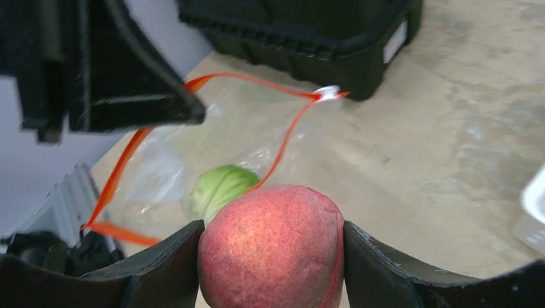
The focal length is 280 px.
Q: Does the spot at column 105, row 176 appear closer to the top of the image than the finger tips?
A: yes
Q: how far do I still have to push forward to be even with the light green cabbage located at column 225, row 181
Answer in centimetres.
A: 15.2 cm
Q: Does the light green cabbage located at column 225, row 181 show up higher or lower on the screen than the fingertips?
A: higher
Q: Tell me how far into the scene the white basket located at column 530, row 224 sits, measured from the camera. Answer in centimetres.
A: 25.3 cm
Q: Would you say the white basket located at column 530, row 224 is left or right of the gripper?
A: right
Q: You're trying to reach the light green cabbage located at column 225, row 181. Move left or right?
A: left
